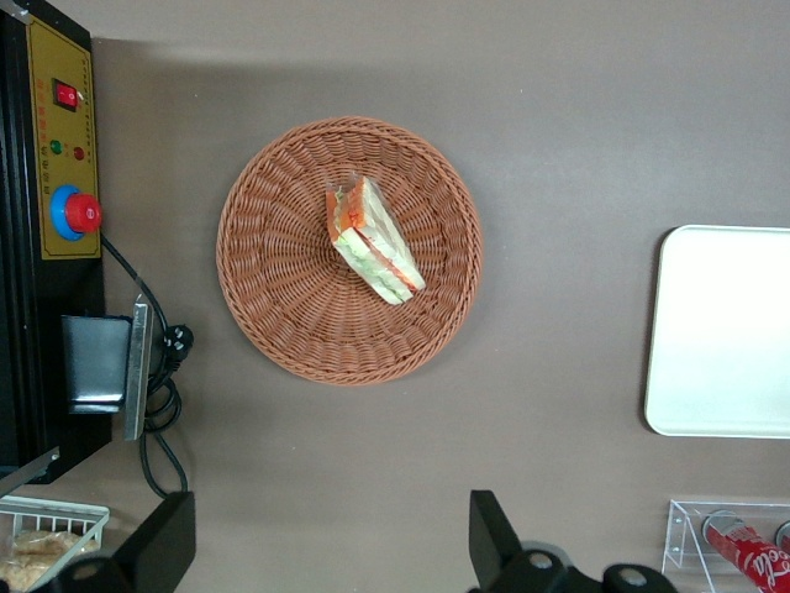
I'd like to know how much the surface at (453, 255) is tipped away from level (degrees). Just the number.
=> 53
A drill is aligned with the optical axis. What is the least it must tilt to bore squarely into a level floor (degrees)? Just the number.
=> 6
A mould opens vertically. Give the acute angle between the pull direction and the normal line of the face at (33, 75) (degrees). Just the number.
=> 85
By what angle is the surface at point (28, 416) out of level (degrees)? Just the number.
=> 64
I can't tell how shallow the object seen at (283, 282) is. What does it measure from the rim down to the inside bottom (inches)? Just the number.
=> 1.6
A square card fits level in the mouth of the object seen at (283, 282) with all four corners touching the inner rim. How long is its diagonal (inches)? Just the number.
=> 10.8
